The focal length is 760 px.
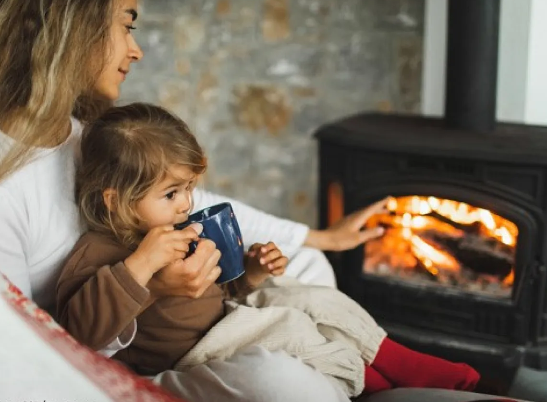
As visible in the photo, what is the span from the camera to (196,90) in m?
2.85

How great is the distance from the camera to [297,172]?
2873mm

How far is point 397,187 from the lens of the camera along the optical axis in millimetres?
2106

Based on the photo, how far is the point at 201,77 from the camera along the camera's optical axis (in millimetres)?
2831

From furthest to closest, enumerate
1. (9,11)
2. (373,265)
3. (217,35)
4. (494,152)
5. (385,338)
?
1. (217,35)
2. (373,265)
3. (494,152)
4. (385,338)
5. (9,11)

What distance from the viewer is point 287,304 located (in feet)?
4.46

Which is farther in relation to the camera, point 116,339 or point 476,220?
point 476,220

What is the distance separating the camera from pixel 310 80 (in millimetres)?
2761

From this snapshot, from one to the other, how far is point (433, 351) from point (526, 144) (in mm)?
632

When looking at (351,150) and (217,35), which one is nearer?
(351,150)

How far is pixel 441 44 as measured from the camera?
2336 millimetres

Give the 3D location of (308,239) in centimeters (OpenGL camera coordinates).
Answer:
(7, -8, -162)

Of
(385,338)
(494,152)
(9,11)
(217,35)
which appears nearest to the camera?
(9,11)

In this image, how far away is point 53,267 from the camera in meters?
1.27

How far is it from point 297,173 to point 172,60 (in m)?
0.63

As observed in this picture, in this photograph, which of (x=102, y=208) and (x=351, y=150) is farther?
(x=351, y=150)

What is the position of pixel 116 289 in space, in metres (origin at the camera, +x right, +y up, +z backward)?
(-0.23, -0.13, -1.11)

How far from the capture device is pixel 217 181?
295 centimetres

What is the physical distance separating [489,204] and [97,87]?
1.10 meters

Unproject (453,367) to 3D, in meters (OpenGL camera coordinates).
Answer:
(0.33, -0.30, -1.38)

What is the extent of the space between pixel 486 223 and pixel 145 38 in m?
1.44

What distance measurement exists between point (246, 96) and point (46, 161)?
1616 millimetres

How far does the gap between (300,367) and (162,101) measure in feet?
6.24
